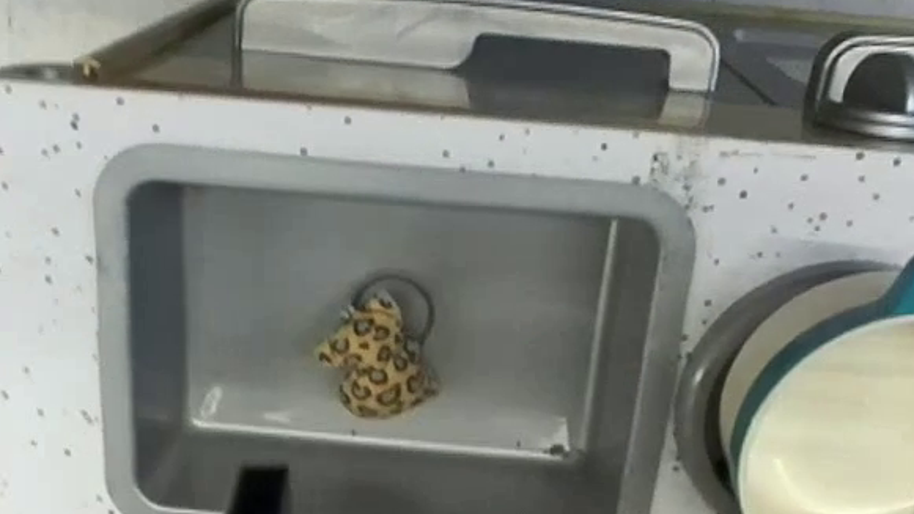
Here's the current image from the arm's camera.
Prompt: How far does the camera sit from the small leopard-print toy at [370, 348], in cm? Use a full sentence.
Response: The small leopard-print toy at [370, 348] is at a depth of 60.2 cm.

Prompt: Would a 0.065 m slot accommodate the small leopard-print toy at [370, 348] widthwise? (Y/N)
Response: Y

